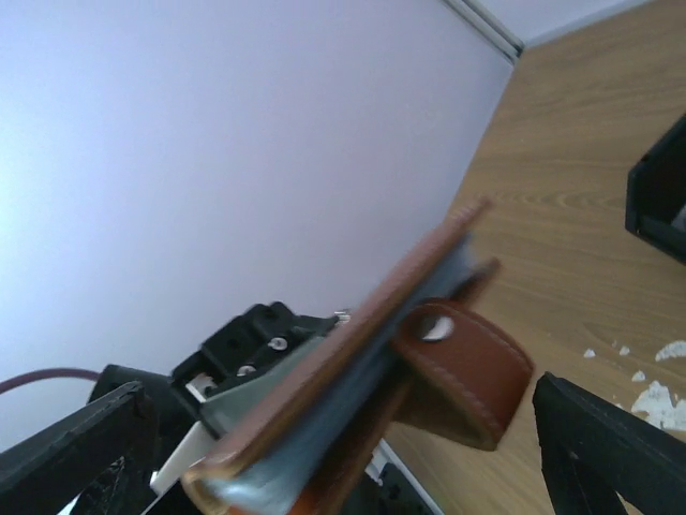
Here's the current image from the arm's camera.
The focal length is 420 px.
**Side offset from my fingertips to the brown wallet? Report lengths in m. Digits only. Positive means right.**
+0.023

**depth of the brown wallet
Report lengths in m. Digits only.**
0.086

